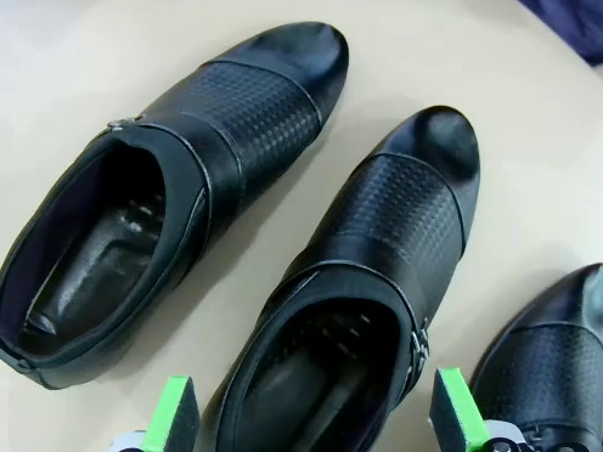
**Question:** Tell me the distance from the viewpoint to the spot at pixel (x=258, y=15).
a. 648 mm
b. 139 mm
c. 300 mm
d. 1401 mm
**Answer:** c.

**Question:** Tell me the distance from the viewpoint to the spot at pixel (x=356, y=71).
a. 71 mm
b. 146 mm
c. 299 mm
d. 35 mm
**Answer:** c.

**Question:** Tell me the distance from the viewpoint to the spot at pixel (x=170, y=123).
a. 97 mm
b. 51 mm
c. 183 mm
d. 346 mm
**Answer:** c.

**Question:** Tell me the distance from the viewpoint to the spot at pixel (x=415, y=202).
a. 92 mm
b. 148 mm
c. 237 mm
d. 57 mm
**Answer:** c.

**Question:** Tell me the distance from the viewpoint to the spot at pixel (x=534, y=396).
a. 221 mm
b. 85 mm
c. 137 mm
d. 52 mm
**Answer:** a.

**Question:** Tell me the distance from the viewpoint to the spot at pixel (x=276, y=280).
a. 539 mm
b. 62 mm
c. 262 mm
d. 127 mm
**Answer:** c.

